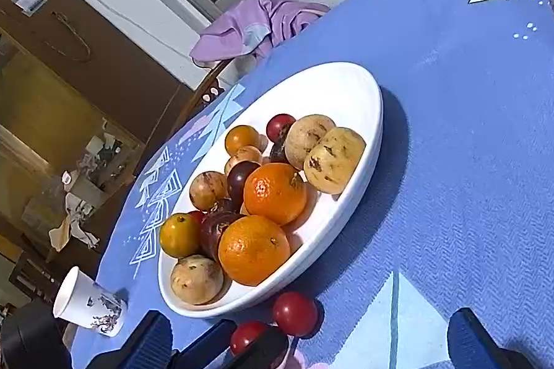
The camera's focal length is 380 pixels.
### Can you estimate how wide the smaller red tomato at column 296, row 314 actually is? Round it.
Best guess: 3cm.

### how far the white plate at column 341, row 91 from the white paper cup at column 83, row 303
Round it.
Estimated: 38cm.

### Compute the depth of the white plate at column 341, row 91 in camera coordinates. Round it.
33cm or so.

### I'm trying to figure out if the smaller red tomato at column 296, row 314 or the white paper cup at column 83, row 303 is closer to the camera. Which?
the smaller red tomato

